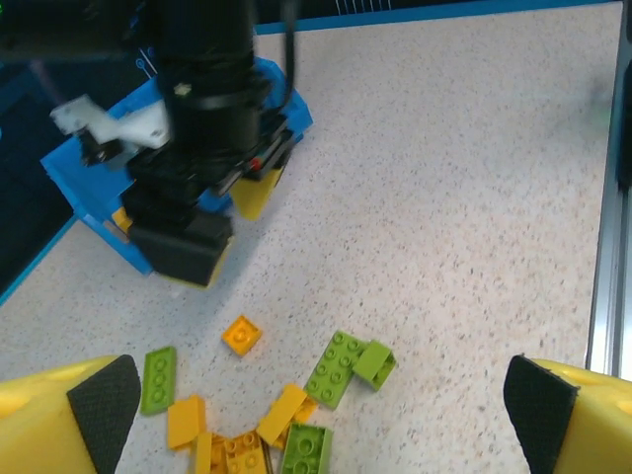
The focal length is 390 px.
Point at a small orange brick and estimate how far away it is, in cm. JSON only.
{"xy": [242, 334], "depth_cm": 39.5}
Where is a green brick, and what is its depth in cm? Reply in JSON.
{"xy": [337, 369], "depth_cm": 34.0}
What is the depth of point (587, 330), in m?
0.307
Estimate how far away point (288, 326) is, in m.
0.393
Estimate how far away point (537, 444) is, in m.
0.080
